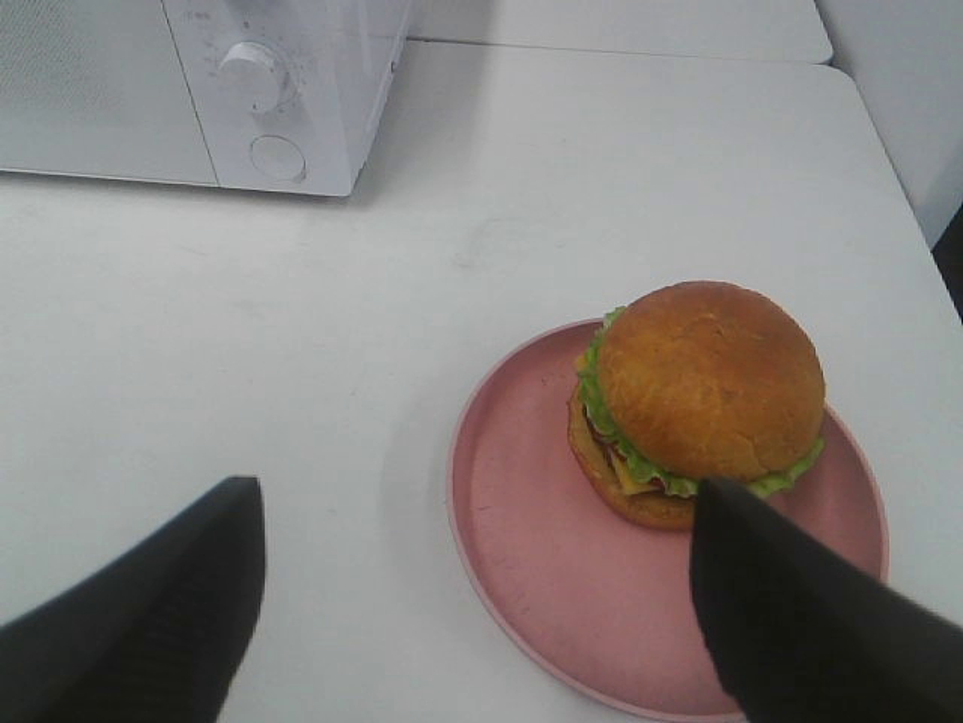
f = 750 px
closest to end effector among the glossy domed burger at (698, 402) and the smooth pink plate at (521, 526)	The glossy domed burger.
